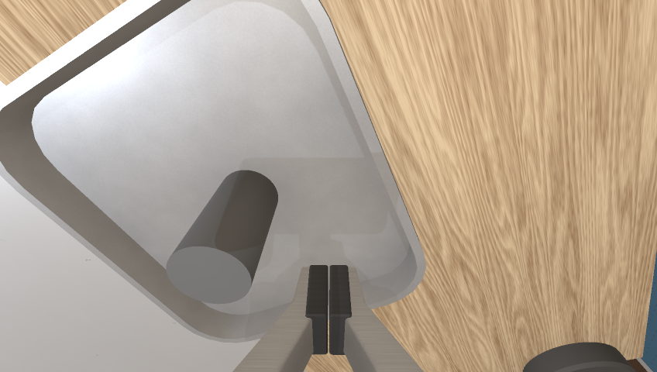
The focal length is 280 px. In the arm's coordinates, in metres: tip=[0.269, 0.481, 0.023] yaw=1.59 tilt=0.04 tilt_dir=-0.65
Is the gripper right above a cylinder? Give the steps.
Cylinder: at (225, 240)
Where the gripper would land: (331, 189)
Gap right in the picture ~ -0.045 m
Gap up in the picture ~ 0.011 m (measured parallel to the ground, though from here the point appears below the landing spot)
Picture right, in the arm's axes = (cos(yaw), sin(yaw)) = (cos(1.59), sin(1.59)) = (-0.019, 1.000)
Picture up, in the arm's axes = (-sin(yaw), cos(yaw)) = (-1.000, -0.019)
Move = gap right * picture right + gap up * picture up = -0.045 * (-0.019, 1.000) + 0.011 * (-1.000, -0.019) = (-0.010, -0.045) m
New position = tip + move = (0.269, 0.481) + (-0.010, -0.045) = (0.259, 0.436) m
Length of the move = sqrt((-0.010)**2 + (-0.045)**2) = 0.046 m
Lined up (within 0.02 m)? 0.046 >= 0.02, so no
